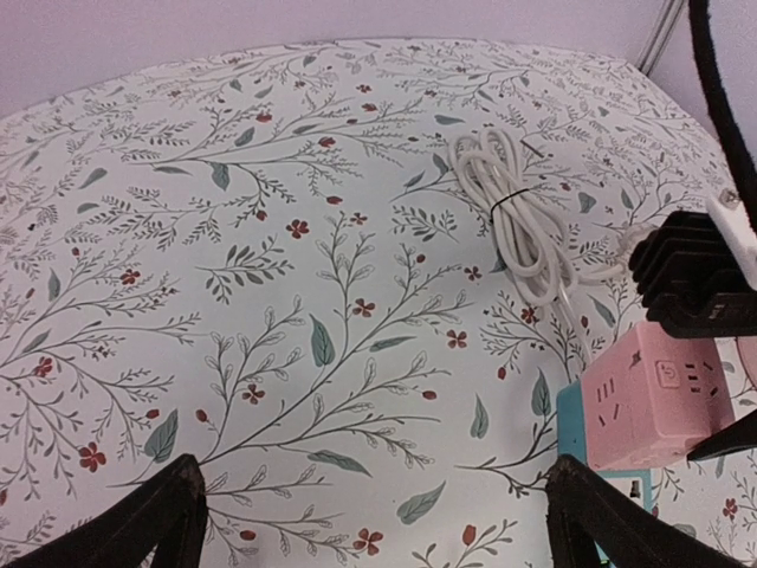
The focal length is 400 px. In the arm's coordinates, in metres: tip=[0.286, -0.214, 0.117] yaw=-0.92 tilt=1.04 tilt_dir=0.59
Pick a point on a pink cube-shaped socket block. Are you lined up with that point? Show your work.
Pink cube-shaped socket block: pixel (655, 391)
Spot straight below the gripper: (351, 505)
Offset right in the picture ≈ 0.124 m
Offset up in the picture ≈ 0.031 m
Picture right, in the arm's axes = (cos(yaw), sin(yaw)) = (cos(-0.92), sin(-0.92)) = (0.606, -0.796)
Picture up, in the arm's axes = (-sin(yaw), cos(yaw)) = (0.796, 0.606)
Move = offset right * picture right + offset up * picture up = 0.124 * (0.606, -0.796) + 0.031 * (0.796, 0.606) = (0.100, -0.080) m
Goal = tip + move = (0.286, -0.214) + (0.100, -0.080) = (0.386, -0.294) m
Length of the move = sqrt(0.100^2 + (-0.080)^2) = 0.128 m
Lined up (within 0.02 m)? 0.128 >= 0.02, so no
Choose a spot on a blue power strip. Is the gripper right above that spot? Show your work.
Blue power strip: pixel (634, 484)
Spot straight below the gripper: (351, 505)
Offset right in the picture ≈ 0.154 m
Offset up in the picture ≈ -0.006 m (measured parallel to the ground, though from here the point appears above the landing spot)
Picture right, in the arm's axes = (cos(yaw), sin(yaw)) = (cos(-0.92), sin(-0.92)) = (0.606, -0.796)
Picture up, in the arm's axes = (-sin(yaw), cos(yaw)) = (0.796, 0.606)
Move = offset right * picture right + offset up * picture up = 0.154 * (0.606, -0.796) + (-0.006) * (0.796, 0.606) = (0.089, -0.126) m
Goal = tip + move = (0.286, -0.214) + (0.089, -0.126) = (0.375, -0.340) m
Length of the move = sqrt(0.089^2 + (-0.126)^2) = 0.154 m
Lined up (within 0.02 m)? 0.154 >= 0.02, so no
